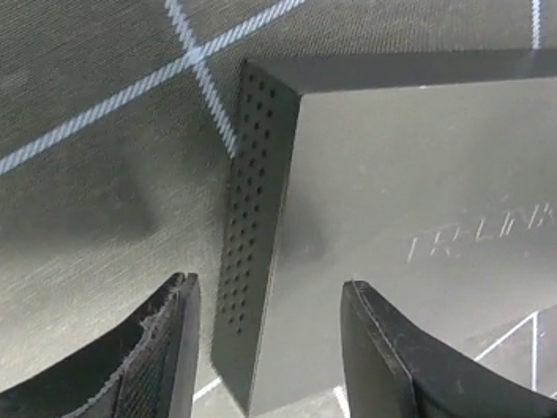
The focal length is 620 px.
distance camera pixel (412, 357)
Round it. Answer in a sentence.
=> Pixel (412, 357) appears at a camera distance of 9 cm.
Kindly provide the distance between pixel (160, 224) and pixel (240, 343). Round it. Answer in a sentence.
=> The segment joining pixel (160, 224) and pixel (240, 343) has a length of 4 cm.
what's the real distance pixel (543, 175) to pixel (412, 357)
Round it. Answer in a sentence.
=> Pixel (543, 175) and pixel (412, 357) sit about 13 cm from each other.
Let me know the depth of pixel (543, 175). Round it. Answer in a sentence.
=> Along the camera's viewing axis, pixel (543, 175) is 20 cm out.
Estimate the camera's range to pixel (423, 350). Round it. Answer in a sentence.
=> The photo places pixel (423, 350) at a depth of 9 cm.
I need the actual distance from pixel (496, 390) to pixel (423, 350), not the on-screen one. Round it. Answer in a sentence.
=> The segment joining pixel (496, 390) and pixel (423, 350) has a length of 2 cm.
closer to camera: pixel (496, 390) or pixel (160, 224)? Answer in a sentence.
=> Between pixel (496, 390) and pixel (160, 224), the one that comes first in depth is pixel (496, 390).
